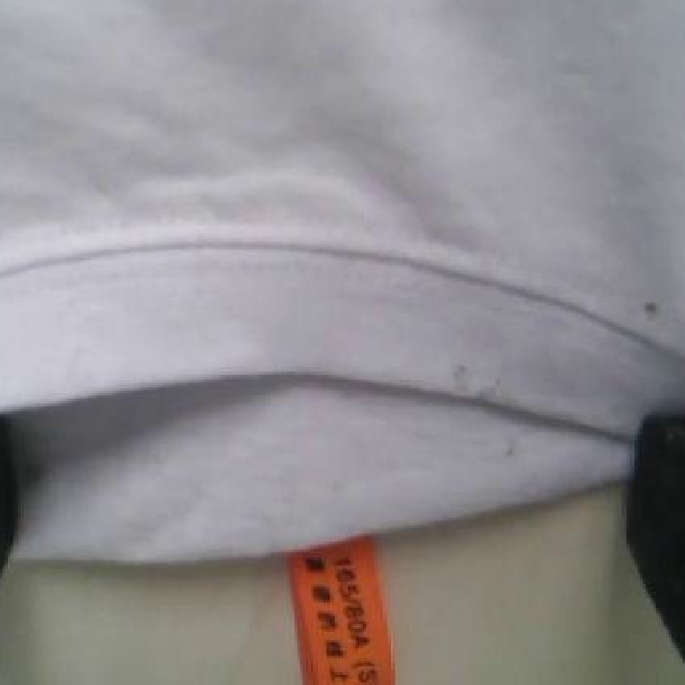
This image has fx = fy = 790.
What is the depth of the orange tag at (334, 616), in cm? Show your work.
Physical span ~ 1.3 cm
Opposite edges: (298, 621), (384, 610)
Apparent span = sqrt((384 - 298)**2 + (621 - 610)**2) = 87 px
Depth = focal length * physical span / apparent span = 790 * 1.3 / 87 = 11.8 cm
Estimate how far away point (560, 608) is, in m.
0.123
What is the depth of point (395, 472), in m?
0.111
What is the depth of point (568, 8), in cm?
10.2
